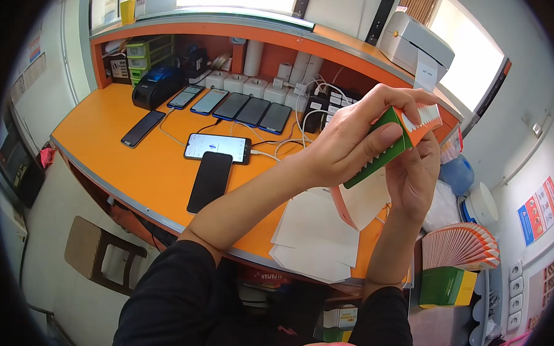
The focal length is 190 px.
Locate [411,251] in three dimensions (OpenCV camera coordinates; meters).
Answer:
(0.211, 0.126, 0.225)

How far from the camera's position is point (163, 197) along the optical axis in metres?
0.363

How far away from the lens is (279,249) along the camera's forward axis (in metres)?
0.341

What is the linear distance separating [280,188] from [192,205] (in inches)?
9.72

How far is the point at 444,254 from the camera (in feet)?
1.032

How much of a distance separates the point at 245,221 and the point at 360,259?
288mm

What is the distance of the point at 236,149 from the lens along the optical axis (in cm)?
47.1

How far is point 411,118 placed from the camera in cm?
10.9

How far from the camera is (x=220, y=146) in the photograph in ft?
1.531

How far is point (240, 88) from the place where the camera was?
0.641m

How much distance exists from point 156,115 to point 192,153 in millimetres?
240

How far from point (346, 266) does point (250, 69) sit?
0.759 m

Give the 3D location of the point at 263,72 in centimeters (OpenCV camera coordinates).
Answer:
(-6.2, -41.5, 70.2)

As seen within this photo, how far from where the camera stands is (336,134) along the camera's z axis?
0.144 metres

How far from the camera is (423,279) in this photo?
337mm

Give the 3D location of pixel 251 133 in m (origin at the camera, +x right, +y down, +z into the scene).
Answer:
(-0.074, -0.113, 0.532)
